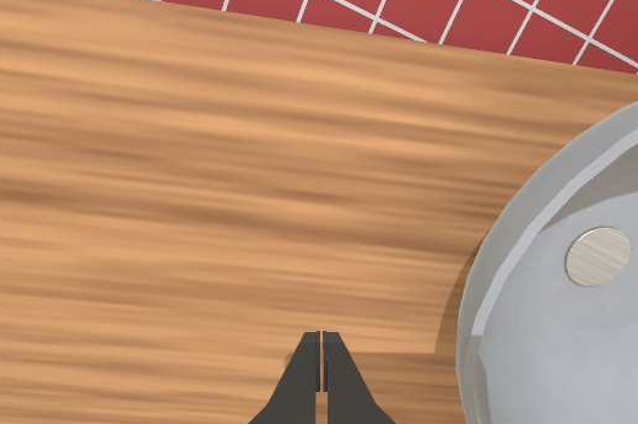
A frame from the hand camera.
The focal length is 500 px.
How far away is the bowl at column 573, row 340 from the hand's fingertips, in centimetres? Approximately 10.2 centimeters
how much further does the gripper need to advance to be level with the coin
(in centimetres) Approximately 2.5 centimeters
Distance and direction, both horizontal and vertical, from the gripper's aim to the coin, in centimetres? Right 9.7 centimeters, then up 1.9 centimeters
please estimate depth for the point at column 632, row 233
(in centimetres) Approximately 17.4 centimeters
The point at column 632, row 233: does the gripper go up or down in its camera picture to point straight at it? Up
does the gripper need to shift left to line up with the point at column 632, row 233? No
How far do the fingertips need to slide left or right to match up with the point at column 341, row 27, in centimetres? Right 0.6 centimeters
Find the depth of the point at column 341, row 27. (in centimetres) Approximately 14.7 centimeters
